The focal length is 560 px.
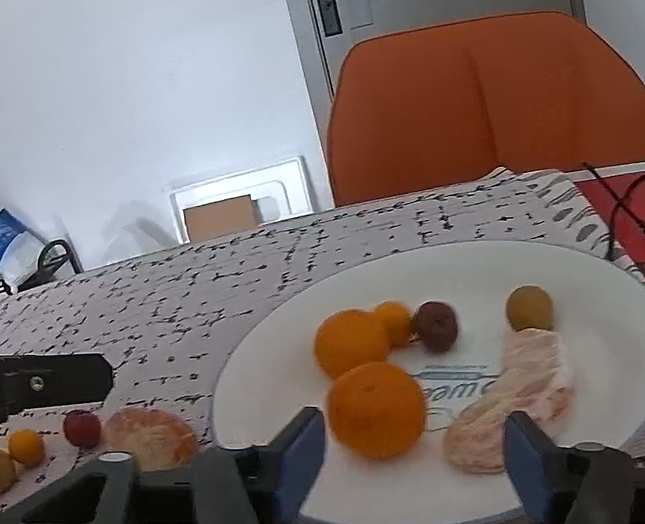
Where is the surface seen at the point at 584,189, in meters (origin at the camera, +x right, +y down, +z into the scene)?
(0.224, -0.065, 0.445)

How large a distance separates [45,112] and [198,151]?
625 millimetres

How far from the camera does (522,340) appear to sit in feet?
0.847

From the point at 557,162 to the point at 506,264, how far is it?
52.7 cm

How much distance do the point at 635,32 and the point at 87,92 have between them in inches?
67.59

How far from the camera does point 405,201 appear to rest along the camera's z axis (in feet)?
1.751

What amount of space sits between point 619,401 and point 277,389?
16.1 centimetres

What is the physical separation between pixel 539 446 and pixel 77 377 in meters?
0.165

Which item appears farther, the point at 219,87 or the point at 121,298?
the point at 219,87

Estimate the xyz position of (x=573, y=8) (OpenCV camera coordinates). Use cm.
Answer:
(76.0, -81.4, 151.2)

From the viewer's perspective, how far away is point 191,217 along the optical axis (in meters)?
1.870

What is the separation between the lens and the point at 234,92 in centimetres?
174.5

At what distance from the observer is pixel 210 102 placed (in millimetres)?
1765

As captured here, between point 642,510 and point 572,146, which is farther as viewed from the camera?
point 572,146

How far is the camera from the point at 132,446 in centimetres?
27.8

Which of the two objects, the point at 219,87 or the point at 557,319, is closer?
the point at 557,319

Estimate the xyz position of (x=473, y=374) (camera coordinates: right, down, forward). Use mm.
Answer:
(75, 56, 268)

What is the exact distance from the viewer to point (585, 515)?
0.065 m

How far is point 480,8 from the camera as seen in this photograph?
1551mm

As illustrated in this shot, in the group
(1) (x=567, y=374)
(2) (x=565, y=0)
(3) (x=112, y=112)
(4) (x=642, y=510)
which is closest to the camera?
(4) (x=642, y=510)

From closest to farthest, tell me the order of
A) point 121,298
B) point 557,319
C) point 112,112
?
point 557,319
point 121,298
point 112,112

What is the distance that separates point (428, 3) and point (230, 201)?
0.893m

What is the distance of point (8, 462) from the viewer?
291 mm
